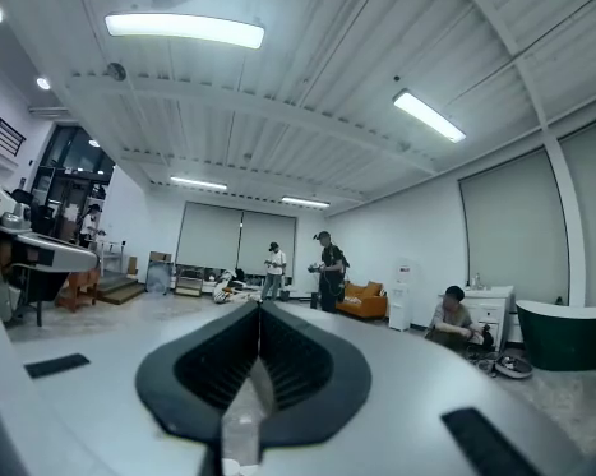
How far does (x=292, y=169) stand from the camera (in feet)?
11.353

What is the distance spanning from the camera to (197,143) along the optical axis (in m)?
2.570

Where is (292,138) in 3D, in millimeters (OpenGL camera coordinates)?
(-40, 1412, -2522)

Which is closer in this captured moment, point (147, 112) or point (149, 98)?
point (149, 98)

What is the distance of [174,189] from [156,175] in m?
0.833

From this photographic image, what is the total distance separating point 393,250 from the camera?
3.923m

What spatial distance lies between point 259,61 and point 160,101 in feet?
4.533

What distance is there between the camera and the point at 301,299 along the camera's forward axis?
558.5 cm

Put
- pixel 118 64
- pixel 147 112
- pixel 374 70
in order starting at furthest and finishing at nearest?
pixel 147 112 → pixel 374 70 → pixel 118 64

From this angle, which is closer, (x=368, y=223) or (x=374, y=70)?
(x=374, y=70)

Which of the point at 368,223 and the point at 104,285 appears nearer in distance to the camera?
the point at 104,285

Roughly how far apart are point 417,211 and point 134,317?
17.065 feet

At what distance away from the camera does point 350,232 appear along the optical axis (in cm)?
517.2

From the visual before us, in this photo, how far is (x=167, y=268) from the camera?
4083 mm

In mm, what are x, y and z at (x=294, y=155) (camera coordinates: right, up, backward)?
(-35, 1351, -2969)

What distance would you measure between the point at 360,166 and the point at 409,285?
2.284m

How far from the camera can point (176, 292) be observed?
426.1 cm

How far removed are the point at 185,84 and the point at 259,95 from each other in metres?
0.807

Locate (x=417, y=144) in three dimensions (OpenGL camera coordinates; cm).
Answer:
(181.4, 129.2, -247.2)

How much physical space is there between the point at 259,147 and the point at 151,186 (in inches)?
151.58

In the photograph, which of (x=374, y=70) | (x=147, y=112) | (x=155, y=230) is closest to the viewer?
(x=374, y=70)

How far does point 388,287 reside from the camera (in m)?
3.927

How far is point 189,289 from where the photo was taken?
442.0 centimetres
